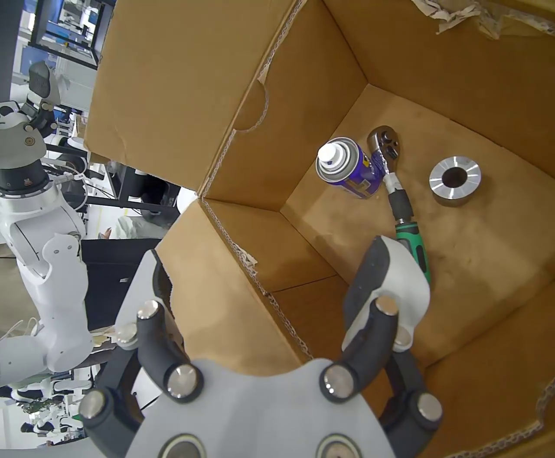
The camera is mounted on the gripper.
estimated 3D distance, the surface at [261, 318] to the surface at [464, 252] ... 22.0cm.
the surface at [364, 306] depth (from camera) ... 7.9cm.
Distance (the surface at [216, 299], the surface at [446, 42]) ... 27.0cm.
